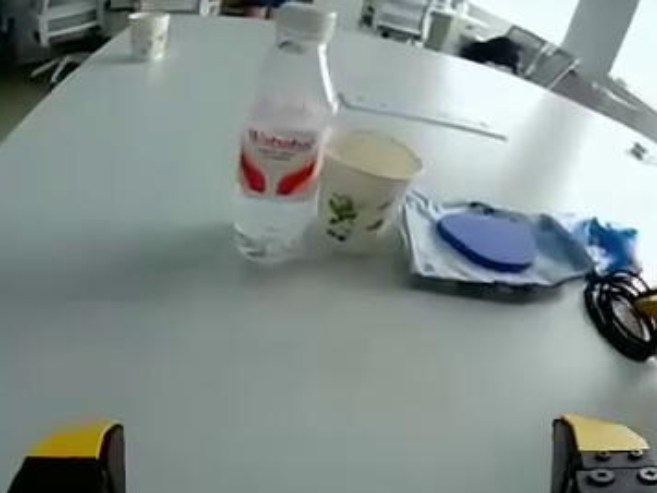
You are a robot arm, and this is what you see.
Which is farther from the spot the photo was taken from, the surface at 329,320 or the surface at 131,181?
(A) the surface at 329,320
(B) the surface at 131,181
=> (B)
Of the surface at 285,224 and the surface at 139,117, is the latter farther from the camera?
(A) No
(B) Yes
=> (B)
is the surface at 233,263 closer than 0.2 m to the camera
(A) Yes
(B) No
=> (B)
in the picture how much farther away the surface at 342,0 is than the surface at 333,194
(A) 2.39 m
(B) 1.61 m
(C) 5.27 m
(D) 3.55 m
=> (A)
